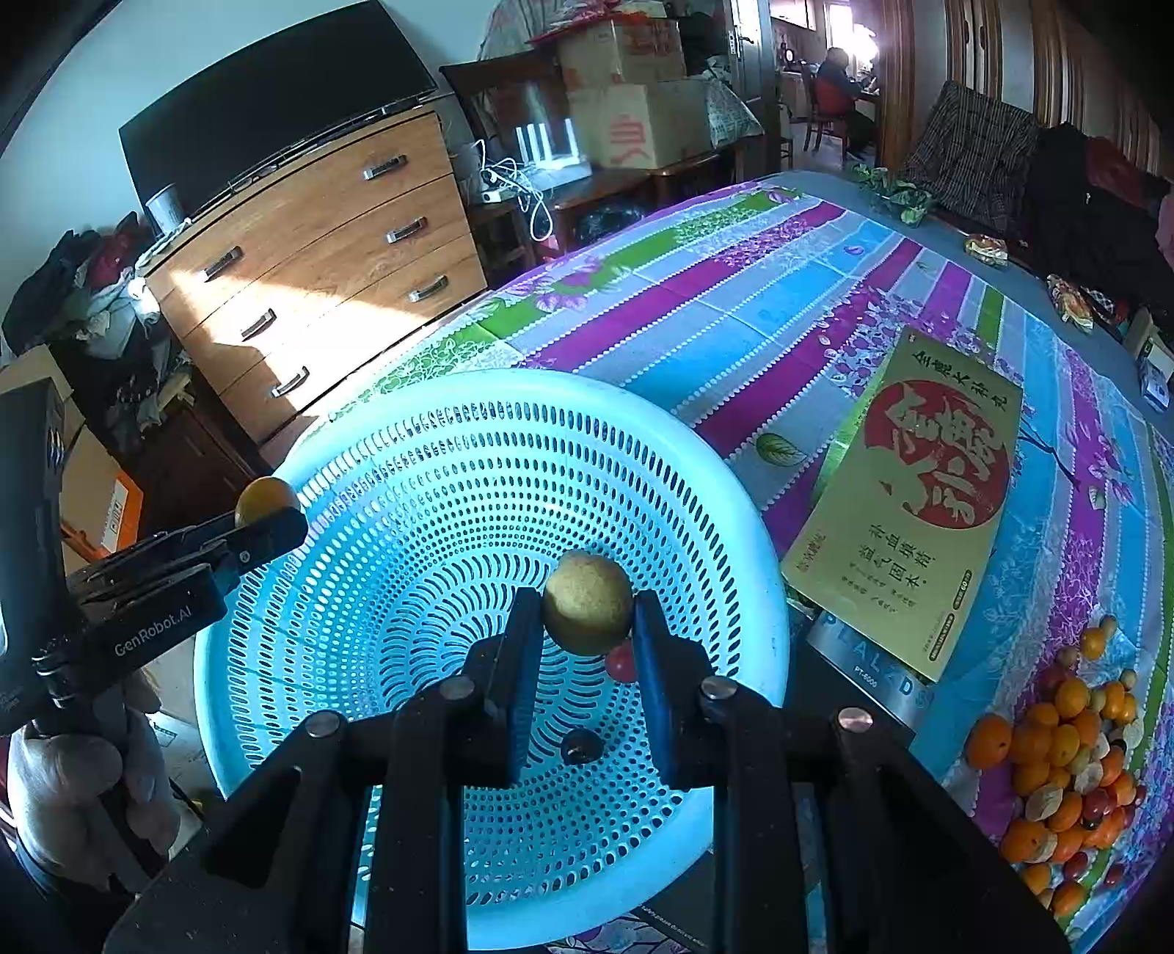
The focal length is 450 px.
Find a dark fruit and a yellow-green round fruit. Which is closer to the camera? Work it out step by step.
Dark fruit: pixel (582, 745), depth ≈ 23.9 cm
Yellow-green round fruit: pixel (588, 604), depth ≈ 11.1 cm
Comparison: 11.1 < 23.9
Answer: yellow-green round fruit
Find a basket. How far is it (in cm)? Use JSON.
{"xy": [412, 470], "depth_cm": 33.1}
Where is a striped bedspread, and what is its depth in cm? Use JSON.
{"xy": [734, 309], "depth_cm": 51.2}
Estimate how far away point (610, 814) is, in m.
0.199
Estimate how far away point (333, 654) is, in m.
0.284
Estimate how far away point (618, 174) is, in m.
1.229
